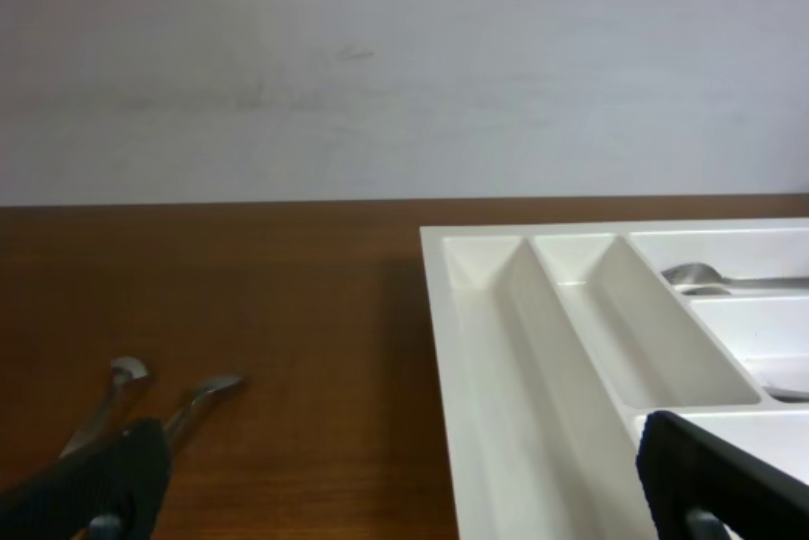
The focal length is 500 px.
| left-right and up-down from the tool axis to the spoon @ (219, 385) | 12.8 centimeters left / 15.2 centimeters down |
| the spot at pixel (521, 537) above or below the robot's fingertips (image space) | below |
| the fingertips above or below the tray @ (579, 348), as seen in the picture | below |
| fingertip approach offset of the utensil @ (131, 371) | 21.1 centimeters |
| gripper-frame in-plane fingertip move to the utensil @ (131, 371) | 19.5 centimeters left / 15.0 centimeters down |
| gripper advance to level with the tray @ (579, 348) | 18.4 centimeters |
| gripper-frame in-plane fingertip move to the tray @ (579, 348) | 10.7 centimeters right / 11.1 centimeters down |
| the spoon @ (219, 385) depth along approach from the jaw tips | 19.8 centimeters |
